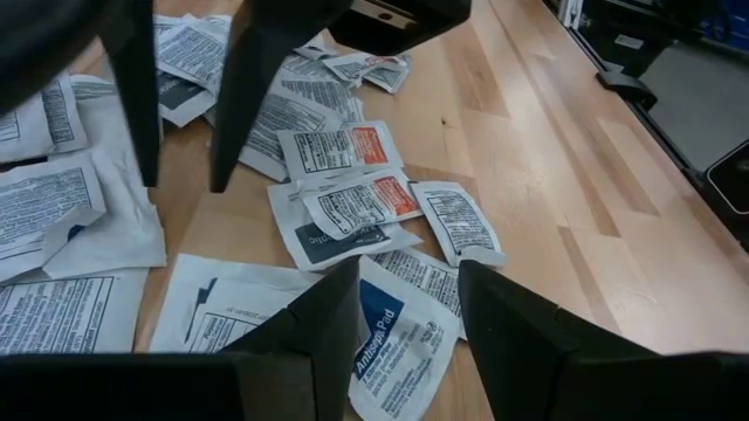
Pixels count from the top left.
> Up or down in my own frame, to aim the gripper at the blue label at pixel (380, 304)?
down
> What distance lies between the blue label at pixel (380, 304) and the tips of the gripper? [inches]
1.3 in
